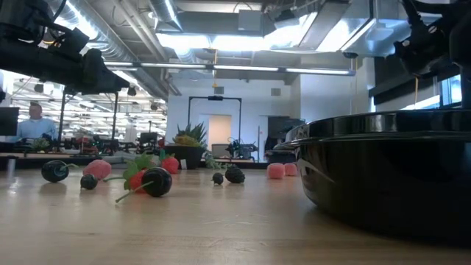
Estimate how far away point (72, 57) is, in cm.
45.6
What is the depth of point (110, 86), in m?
0.487
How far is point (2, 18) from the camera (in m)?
0.399
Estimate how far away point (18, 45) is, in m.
0.398
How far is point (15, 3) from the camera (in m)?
0.399
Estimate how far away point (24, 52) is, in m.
0.402
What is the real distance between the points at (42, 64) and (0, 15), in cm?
9.9
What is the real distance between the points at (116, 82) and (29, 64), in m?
0.139
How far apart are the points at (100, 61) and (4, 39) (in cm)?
14.6
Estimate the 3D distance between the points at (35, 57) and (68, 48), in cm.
5.5
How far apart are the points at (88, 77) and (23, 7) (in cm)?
15.5
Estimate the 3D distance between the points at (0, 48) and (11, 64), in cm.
2.7
